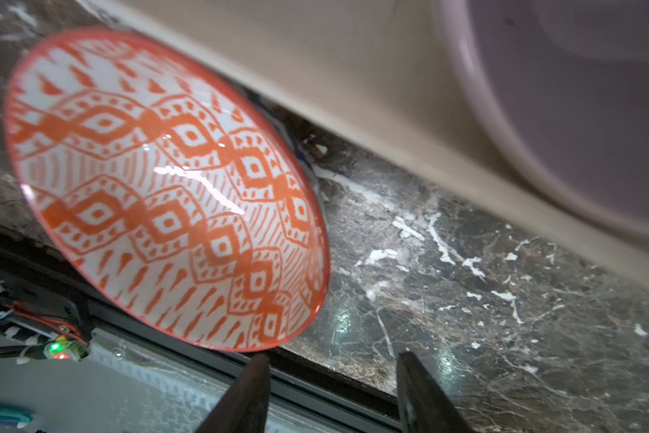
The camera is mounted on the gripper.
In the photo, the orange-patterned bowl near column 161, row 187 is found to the left of the gripper.
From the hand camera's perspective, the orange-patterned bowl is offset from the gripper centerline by 46 mm up.
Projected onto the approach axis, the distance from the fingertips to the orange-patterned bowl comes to 59 mm.
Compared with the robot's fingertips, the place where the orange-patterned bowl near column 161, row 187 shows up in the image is higher.
